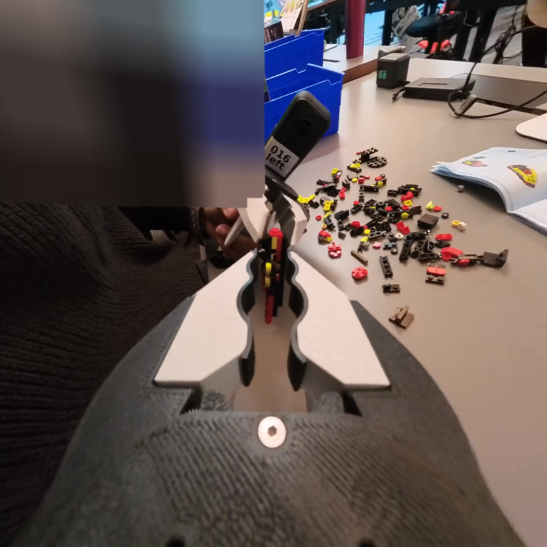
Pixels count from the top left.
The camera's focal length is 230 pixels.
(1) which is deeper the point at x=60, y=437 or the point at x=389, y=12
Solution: The point at x=389, y=12.
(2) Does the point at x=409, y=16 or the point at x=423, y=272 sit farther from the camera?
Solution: The point at x=409, y=16.
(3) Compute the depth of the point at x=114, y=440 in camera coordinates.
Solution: 5.2 centimetres.
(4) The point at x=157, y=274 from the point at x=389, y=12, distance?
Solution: 365.4 centimetres.
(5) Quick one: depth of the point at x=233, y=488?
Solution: 4.2 centimetres.
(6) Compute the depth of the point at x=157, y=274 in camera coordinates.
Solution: 28.2 centimetres.
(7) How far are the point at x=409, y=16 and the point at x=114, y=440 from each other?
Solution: 393.6 centimetres.
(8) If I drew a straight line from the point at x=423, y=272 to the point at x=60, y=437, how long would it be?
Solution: 32.4 centimetres.
